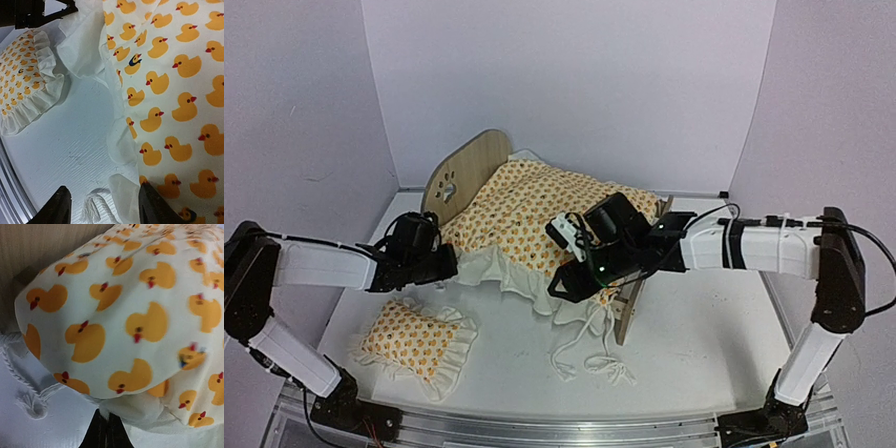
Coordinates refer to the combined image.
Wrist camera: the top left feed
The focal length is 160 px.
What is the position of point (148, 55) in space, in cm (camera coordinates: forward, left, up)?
(10.8, -2.6, 4.0)

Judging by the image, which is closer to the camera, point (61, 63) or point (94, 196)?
point (94, 196)

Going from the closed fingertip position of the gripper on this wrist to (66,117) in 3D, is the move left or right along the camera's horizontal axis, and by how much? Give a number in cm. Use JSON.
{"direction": "left", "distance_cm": 8.0}

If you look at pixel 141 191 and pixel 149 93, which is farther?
pixel 149 93

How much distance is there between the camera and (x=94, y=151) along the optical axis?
0.833ft

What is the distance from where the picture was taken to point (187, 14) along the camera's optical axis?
0.092 meters

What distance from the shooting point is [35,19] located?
180 millimetres

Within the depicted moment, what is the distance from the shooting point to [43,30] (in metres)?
0.370

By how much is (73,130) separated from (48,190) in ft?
0.409

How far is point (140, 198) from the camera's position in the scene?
0.246ft

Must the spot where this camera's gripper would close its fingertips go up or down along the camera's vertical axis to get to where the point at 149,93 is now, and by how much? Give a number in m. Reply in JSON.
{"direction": "up", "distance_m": 0.063}

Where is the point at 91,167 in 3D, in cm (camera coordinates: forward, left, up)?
(24.9, 3.3, -9.0)

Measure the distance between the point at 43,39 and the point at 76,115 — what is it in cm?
20.5

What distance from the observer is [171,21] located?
0.325 ft

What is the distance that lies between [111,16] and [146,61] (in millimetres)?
71

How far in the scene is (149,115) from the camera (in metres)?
0.102

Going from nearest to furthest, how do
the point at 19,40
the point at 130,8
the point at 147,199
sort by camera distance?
the point at 147,199
the point at 130,8
the point at 19,40

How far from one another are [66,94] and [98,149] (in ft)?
0.393

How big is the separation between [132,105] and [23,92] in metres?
0.239

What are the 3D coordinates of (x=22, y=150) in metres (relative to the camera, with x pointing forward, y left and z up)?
(0.293, 0.186, -0.080)

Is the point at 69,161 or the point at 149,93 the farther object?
the point at 69,161

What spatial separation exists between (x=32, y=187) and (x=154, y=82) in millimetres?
300

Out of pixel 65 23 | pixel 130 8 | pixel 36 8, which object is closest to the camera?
pixel 130 8

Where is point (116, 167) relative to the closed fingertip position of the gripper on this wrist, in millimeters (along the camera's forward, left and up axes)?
(145, -11, -35)

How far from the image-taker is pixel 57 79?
0.903 ft

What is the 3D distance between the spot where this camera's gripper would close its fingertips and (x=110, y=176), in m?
0.151

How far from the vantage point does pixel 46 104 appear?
28.3 cm
